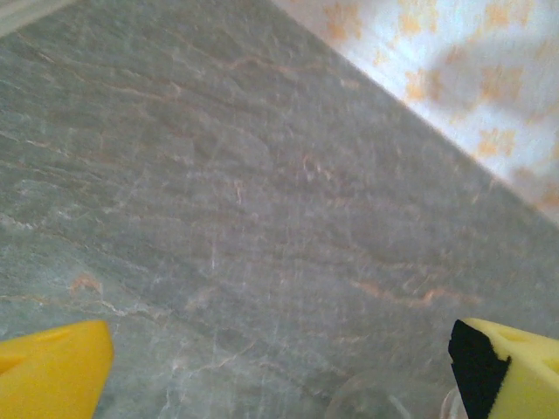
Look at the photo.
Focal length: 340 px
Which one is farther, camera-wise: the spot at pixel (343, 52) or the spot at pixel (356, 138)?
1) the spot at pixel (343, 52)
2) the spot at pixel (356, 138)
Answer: 1) the spot at pixel (343, 52)
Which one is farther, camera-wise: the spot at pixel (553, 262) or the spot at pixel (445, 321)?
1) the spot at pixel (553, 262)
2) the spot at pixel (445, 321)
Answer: 1) the spot at pixel (553, 262)
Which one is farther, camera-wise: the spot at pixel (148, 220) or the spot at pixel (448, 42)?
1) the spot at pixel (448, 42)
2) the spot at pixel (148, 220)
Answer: 1) the spot at pixel (448, 42)
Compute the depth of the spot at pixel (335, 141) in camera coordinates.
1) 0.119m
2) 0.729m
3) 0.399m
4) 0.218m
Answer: 3) 0.399m
